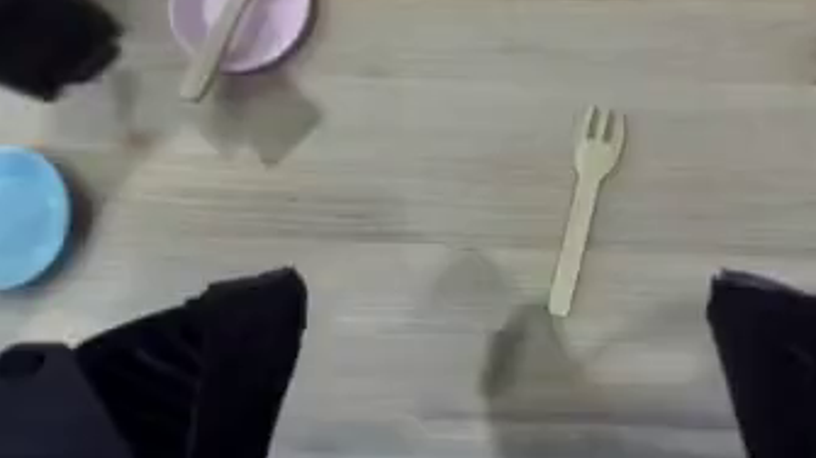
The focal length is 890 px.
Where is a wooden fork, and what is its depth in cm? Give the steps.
Location: (583, 205)
Edge pixels: (546, 306), (609, 109)
Span in the image = √((609 − 546)² + (306 − 109)²) = 207 px
True span ≈ 10.9 cm
Depth = focal length × true span / span in the image = 890 × 10.9 / 207 = 46.9 cm
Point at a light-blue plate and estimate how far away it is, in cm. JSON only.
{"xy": [1, 218], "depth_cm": 48.7}
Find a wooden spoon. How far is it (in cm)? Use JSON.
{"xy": [230, 8], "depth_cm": 49.1}
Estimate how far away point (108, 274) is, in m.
0.483
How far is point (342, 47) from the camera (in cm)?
48.8
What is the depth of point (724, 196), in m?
0.460
